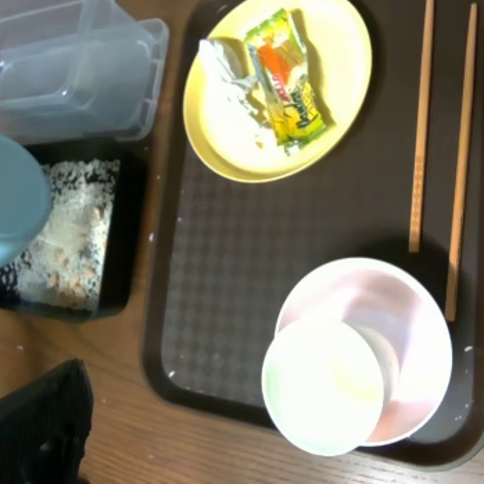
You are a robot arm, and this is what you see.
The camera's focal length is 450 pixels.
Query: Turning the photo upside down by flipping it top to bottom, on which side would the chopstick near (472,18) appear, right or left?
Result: right
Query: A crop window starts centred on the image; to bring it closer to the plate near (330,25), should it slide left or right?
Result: right
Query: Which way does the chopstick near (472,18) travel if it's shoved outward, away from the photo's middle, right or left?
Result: right
